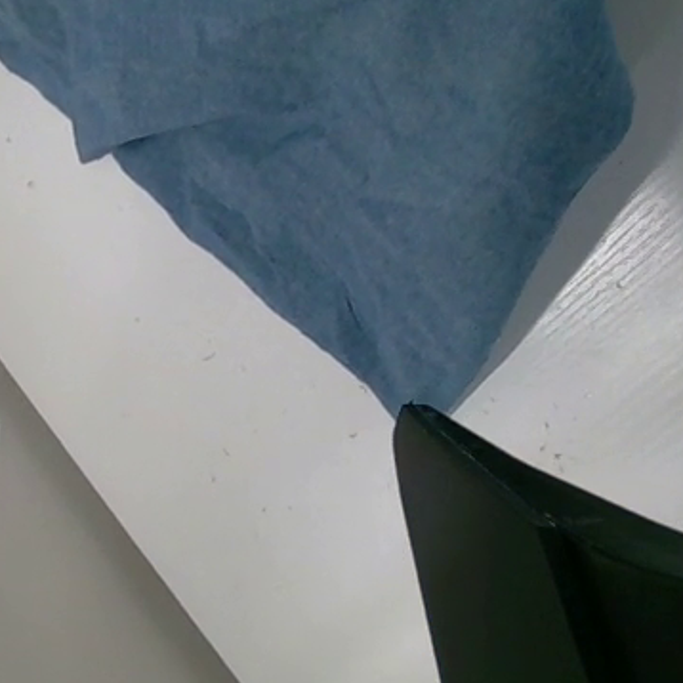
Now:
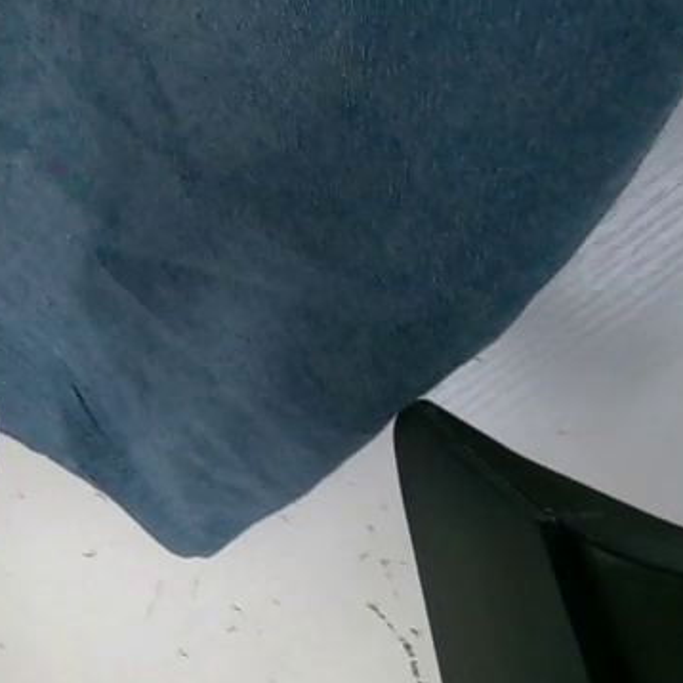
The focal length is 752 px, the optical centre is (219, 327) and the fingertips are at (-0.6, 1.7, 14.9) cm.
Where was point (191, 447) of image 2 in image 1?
[407, 332]
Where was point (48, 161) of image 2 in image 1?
[334, 143]
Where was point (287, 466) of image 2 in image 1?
[460, 338]
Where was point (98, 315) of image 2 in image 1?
[359, 243]
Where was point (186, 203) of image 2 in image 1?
[393, 156]
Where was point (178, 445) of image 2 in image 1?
[399, 332]
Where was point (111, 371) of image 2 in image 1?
[366, 282]
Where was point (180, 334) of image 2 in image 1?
[398, 248]
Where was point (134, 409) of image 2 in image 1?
[379, 310]
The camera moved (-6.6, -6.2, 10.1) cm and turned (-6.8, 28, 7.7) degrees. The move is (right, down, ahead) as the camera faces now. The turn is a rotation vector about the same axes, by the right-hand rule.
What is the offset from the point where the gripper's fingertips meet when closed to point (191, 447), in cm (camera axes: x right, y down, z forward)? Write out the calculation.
Match in image 1: (407, 332)
Lens distortion: small
Without the rotation = (407, 332) rotated by (6.8, -28, -7.7) degrees = (25, 241)
Shift in y = 241 − 447 = -206 px
Pixels from centre = 241 − 327 = -86 px
Depth = (focal length × move down − pixels from centre × move ahead) / shift = (752 × (-6.2) − (-86) × 10.1) / (-206) = (-4662.4 − (-868.6)) / (-206) = -3793.8 / (-206) = 18.4 cm
Right of the camera = (x − centre x) × depth / focal length = (191 − 219) × 18.4 / 752 = -0.7 cm
Down from the camera = (y − centre y) × depth / focal length = (447 − 327) × 18.4 / 752 = 2.9 cm
Offset = (right, down, depth) − fingertips = (-0.7, 2.9, 18.4) − (-0.6, 1.7, 14.9) = (-0.1, 1.2, 3.5) cm
Would closing now pinch that exact spot? no
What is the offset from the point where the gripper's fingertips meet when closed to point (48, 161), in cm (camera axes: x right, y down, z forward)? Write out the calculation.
Match in image 1: (334, 143)
Lens distortion: small
Without the rotation = (334, 143) rotated by (6.8, -28, -7.7) degrees = (-83, 41)
Shift in x = -83 − 48 = -131 px
Pixels from centre = -83 − 219 = -302 px
Depth = (focal length × move right − pixels from centre × move ahead) / shift = (752 × (-6.6) − (-302) × 10.1) / (-131) = (-4963.2 − (-3050.2)) / (-131) = -1913 / (-131) = 14.6 cm
Right of the camera = (x − centre x) × depth / focal length = (48 − 219) × 14.6 / 752 = -3.3 cm
Down from the camera = (y − centre y) × depth / focal length = (161 − 327) × 14.6 / 752 = -3.2 cm
Offset = (right, down, depth) − fingertips = (-3.3, -3.2, 14.6) − (-0.6, 1.7, 14.9) = (-2.7, -4.9, -0.3) cm
Would closing now pinch that exact spot? no
